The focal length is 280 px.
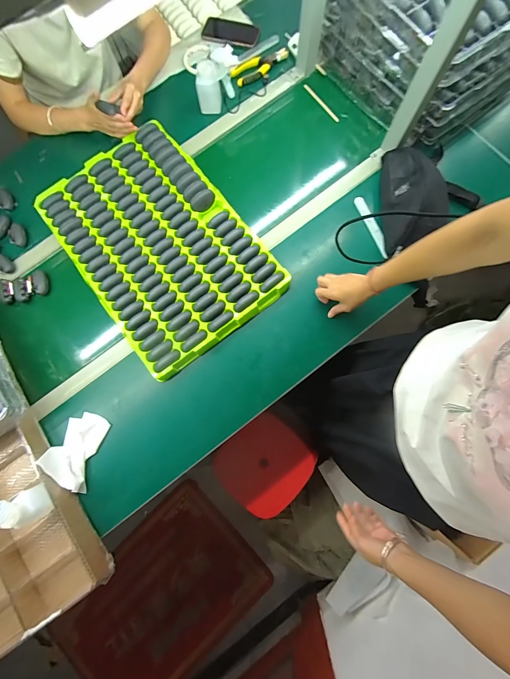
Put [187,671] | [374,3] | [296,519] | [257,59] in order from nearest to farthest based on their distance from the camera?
[374,3], [257,59], [296,519], [187,671]

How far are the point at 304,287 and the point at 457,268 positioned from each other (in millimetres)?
327

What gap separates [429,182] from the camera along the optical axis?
64.6cm

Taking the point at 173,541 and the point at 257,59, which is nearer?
the point at 257,59

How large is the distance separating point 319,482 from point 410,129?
1129 mm

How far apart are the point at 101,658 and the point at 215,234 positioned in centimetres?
180.1

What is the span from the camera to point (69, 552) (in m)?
0.570

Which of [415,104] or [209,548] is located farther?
[209,548]

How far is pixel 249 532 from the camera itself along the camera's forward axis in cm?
120.8

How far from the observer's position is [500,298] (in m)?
1.255

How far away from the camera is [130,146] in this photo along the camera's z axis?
73.0 centimetres

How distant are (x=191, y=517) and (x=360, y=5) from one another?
1.805 meters

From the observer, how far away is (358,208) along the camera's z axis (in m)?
0.715

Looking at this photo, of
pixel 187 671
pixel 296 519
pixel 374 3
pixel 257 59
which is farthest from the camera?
pixel 187 671

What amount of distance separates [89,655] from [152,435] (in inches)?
53.15

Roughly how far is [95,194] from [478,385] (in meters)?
0.872

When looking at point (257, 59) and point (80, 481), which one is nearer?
point (80, 481)

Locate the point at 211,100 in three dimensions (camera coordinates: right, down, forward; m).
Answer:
(-0.116, -0.632, 0.742)

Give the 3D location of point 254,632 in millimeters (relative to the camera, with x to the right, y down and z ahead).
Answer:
(-1, 1221, 1167)

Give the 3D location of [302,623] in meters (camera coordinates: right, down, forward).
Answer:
(0.184, 1.098, 1.083)

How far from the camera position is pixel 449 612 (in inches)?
14.87

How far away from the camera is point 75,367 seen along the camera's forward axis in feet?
2.655

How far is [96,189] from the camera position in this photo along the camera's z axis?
71.9 centimetres
